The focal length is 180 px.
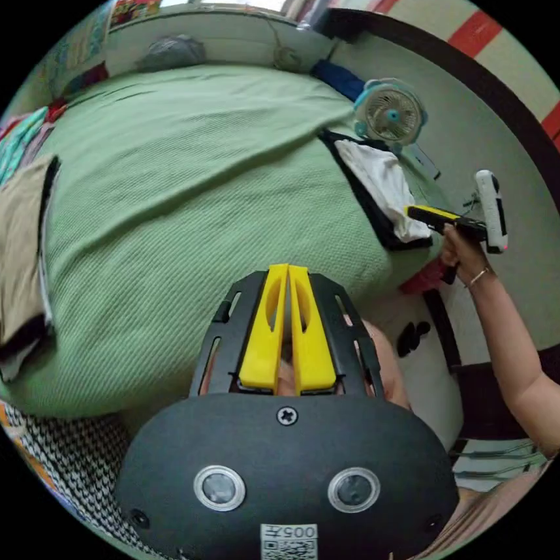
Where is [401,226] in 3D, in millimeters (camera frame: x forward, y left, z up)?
(344, -271, 121)

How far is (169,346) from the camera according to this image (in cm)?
20.7

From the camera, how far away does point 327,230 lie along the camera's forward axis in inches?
12.46

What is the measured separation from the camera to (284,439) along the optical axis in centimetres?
4.1

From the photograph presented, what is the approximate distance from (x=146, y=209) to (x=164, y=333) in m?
0.19

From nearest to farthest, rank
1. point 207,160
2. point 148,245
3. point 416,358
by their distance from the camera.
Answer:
point 148,245 → point 207,160 → point 416,358

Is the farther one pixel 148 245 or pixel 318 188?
pixel 318 188

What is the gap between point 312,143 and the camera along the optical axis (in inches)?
15.33

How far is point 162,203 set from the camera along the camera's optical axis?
239 millimetres

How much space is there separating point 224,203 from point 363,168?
13.03 inches

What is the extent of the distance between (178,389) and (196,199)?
0.940 feet

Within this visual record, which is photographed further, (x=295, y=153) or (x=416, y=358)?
(x=416, y=358)

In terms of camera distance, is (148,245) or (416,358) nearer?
(148,245)

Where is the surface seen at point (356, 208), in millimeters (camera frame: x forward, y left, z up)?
(354, -163, 154)

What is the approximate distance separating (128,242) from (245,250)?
18.2 cm

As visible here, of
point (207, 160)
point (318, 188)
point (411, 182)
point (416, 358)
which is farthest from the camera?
point (416, 358)

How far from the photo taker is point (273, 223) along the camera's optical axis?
0.29 meters

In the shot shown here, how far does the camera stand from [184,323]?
0.717 ft

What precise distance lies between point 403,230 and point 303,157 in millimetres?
280

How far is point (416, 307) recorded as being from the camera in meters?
0.97

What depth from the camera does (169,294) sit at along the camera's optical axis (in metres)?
0.22

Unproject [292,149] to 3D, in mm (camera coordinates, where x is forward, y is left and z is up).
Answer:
(355, -24, 296)

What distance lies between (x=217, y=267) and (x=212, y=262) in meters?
0.01
